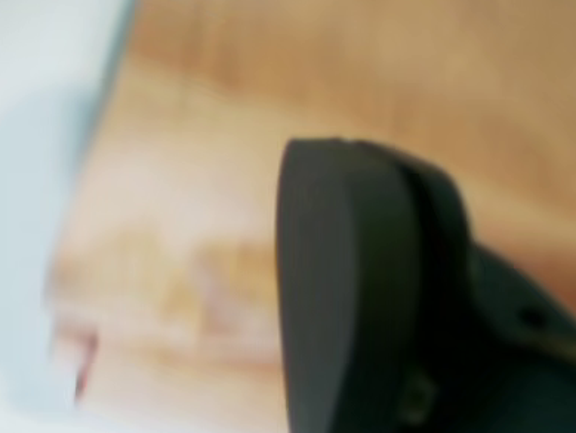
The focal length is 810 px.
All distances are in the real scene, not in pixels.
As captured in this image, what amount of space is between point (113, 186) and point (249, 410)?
0.057 metres

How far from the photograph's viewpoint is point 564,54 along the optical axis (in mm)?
210

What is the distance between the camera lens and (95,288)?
170 millimetres

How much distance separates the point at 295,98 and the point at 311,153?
0.082 metres

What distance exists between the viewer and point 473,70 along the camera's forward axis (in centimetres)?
20.2

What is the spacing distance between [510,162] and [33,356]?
0.119 metres

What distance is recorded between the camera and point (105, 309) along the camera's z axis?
0.170 m

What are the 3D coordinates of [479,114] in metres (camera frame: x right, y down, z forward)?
(0.043, -0.024, 0.200)

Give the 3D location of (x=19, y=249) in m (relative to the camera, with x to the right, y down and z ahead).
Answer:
(-0.058, 0.007, 0.167)

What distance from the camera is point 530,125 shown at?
204 millimetres

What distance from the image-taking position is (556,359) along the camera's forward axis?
7.8 centimetres

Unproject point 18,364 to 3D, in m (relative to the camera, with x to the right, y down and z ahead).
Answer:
(-0.057, 0.031, 0.164)

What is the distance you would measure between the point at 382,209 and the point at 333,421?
2.4 cm

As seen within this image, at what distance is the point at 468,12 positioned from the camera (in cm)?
20.5

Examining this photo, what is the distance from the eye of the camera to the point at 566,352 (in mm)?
79

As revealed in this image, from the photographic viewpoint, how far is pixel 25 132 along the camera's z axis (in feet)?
0.564
